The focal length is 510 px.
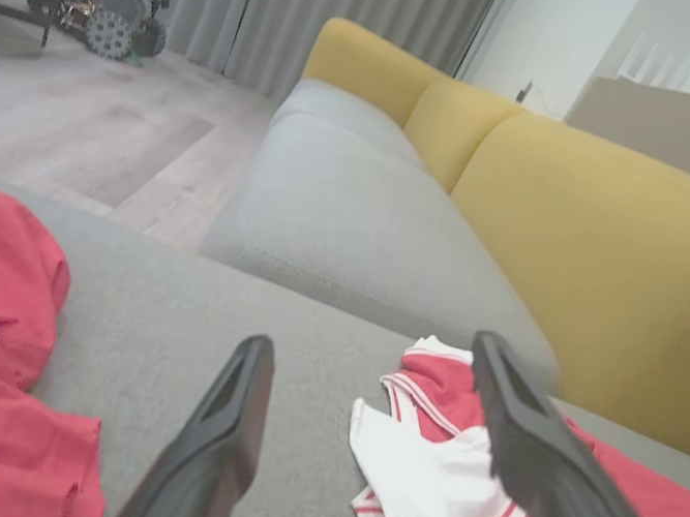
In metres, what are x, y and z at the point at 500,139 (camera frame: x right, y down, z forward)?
(0.460, -0.352, 1.512)

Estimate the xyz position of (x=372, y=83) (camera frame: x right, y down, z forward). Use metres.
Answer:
(0.153, -0.928, 2.780)

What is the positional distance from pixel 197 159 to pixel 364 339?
5.116 ft

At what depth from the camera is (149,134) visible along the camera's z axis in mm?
1843

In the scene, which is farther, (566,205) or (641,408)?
(566,205)

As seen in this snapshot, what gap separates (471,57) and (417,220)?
9.041 ft

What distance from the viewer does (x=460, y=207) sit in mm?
1563

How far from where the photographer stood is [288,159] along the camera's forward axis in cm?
101.3

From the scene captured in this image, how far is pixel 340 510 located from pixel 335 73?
2753 mm

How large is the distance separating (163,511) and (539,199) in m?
1.189

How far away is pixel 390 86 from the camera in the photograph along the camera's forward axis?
277.2 centimetres

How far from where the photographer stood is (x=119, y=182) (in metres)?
1.412

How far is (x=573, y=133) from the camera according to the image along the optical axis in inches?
49.72

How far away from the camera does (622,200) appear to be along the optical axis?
0.892m

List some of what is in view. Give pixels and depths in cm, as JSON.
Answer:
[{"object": "yellow backrest", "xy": [636, 264], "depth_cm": 77.6}, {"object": "garment", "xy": [431, 489], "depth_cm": 29.7}]

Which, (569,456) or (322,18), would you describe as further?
(322,18)

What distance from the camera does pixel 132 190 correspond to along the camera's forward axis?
4.613ft

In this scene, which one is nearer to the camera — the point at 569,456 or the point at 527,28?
the point at 569,456
